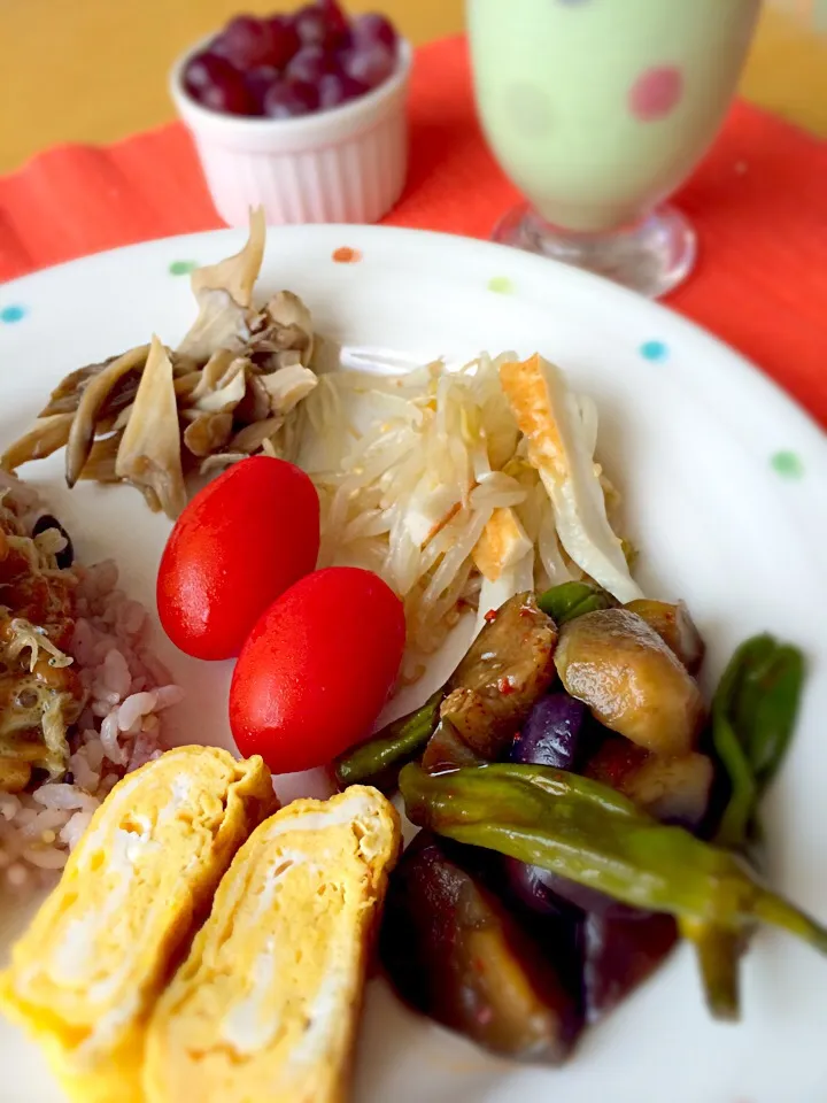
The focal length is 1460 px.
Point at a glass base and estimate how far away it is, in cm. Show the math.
Position in the image: (611, 252)
Edges: (494, 231), (694, 259)
Span in the image = √((694 − 494)² + (259 − 231)²) = 202 px
Physical span ≈ 5.6 cm
Depth = focal length × physical span ÷ span in the image = 1460 × 5.6 ÷ 202 = 40.5 cm
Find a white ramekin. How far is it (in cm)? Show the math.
Position in the image: (306, 154)
Edges: (200, 156), (407, 154)
Span in the image = √((407 − 200)² + (156 − 154)²) = 207 px
Physical span ≈ 5.8 cm
Depth = focal length × physical span ÷ span in the image = 1460 × 5.8 ÷ 207 = 40.9 cm
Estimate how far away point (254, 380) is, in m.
0.357
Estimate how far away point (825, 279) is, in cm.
38.6
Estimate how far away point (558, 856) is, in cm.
26.3
